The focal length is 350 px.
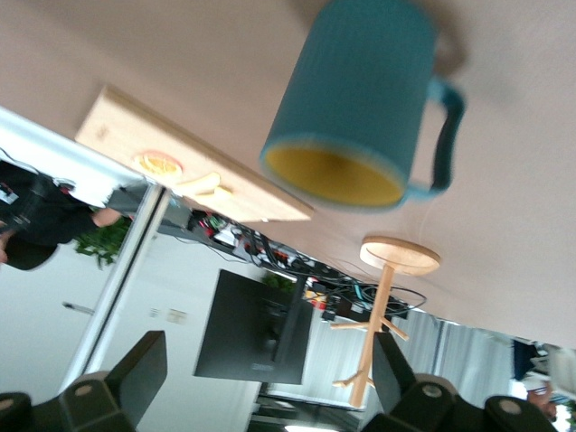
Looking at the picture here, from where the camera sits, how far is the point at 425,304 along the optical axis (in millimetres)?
1136

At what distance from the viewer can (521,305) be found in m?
0.740

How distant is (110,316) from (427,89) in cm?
63.4

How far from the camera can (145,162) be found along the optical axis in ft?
1.739

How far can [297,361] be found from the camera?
131.4cm

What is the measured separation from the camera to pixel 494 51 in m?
0.194

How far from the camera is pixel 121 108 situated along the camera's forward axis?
15.58 inches

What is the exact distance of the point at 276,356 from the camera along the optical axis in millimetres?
1161

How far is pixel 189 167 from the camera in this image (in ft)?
1.666

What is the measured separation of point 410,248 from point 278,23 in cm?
43.6

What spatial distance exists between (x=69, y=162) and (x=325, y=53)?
87.9 cm

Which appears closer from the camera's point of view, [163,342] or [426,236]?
[163,342]

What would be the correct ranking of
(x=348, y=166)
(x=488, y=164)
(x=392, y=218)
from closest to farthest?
(x=348, y=166)
(x=488, y=164)
(x=392, y=218)

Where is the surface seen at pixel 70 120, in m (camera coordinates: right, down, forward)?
(-0.330, -0.145, 0.532)

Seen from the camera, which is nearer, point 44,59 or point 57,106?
point 44,59

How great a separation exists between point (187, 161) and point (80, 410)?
42.1 centimetres

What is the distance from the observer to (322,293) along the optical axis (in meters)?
1.261

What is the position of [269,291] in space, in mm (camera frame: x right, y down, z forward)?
(-66, 263, 1217)

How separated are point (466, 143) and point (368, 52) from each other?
15.2cm

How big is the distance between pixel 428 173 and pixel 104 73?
34.5 centimetres

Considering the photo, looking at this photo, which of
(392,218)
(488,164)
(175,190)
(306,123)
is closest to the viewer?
(306,123)

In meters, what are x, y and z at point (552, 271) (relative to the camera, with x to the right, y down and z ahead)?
(0.371, 0.078, 0.482)

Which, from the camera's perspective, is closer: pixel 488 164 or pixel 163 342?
pixel 163 342
